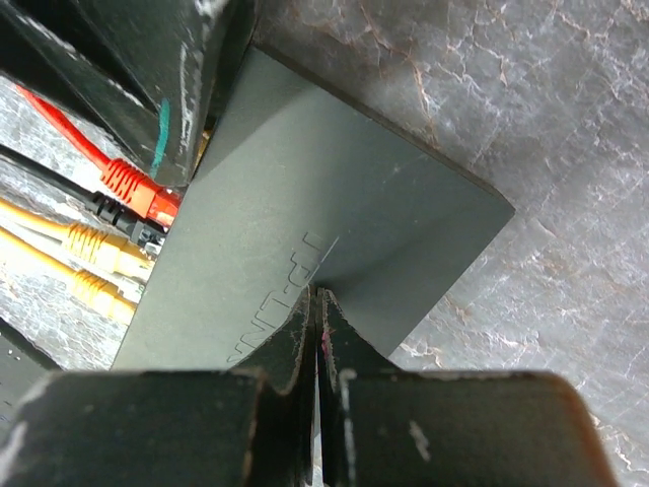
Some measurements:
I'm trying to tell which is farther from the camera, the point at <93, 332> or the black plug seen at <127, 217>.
point at <93, 332>
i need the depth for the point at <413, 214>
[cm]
13.4
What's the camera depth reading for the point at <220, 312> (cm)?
16.0
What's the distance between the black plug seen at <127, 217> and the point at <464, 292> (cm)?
14.4
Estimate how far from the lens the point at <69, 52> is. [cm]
9.2
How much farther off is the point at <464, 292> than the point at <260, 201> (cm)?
3.7
